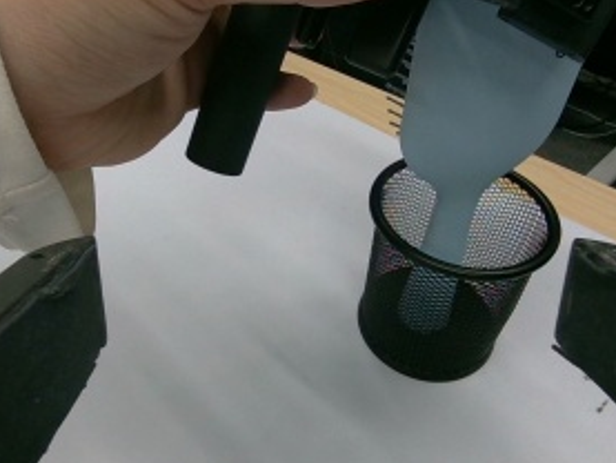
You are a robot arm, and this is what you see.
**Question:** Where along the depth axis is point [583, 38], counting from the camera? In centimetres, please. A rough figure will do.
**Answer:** 15

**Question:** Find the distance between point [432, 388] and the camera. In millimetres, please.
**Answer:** 276

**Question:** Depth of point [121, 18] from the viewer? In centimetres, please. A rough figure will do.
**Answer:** 12

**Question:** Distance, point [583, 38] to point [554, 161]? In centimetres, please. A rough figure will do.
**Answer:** 155

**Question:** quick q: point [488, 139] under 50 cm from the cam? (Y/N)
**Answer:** Y.

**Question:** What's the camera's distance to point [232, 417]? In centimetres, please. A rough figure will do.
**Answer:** 26

